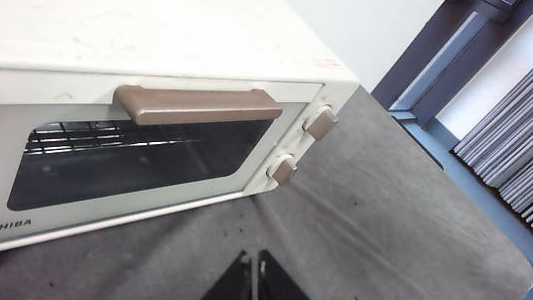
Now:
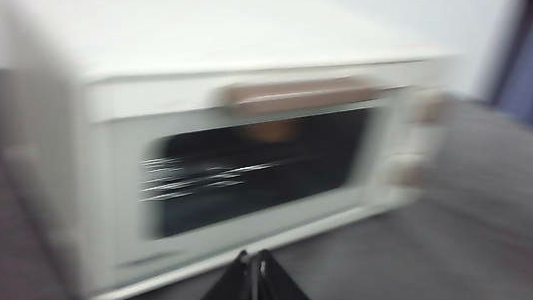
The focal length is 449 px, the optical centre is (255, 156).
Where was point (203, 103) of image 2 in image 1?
[101, 99]
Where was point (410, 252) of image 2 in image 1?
[273, 239]
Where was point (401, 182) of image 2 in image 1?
[281, 179]
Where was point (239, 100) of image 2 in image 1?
[138, 110]
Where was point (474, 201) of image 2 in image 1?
[342, 197]
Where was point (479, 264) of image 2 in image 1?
[327, 259]
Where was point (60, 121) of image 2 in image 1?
out of view
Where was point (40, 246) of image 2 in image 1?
out of view
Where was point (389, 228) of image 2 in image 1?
[261, 213]
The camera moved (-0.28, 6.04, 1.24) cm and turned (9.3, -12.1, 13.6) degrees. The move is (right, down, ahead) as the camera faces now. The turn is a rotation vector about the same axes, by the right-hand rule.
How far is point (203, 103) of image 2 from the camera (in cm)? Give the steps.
In image 1: (101, 99)
Lens distortion: small
Without the rotation = (101, 99) rotated by (-9.3, 12.1, -13.6) degrees = (201, 198)
Parallax in y = 198 - 103 = 95 px
Pixels from centre = 198 - 156 = 42 px
Depth = (focal length * move down - pixels from centre * move ahead) / parallax = (449 * 6.04 - 42 * 1.24) / 95 = (2711.96 - 52.08) / 95 = 2659.88 / 95 = 28.0 cm
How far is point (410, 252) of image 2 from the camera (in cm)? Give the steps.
In image 1: (273, 239)
Lens distortion: small
Without the rotation = (273, 239) rotated by (-9.3, 12.1, -13.6) degrees = (403, 303)
Parallax in y = 303 - 252 = 51 px
Pixels from centre = 303 - 156 = 147 px
Depth = (focal length * move down - pixels from centre * move ahead) / parallax = (449 * 6.04 - 147 * 1.24) / 51 = (2711.96 - 182.28) / 51 = 2529.68 / 51 = 49.6 cm
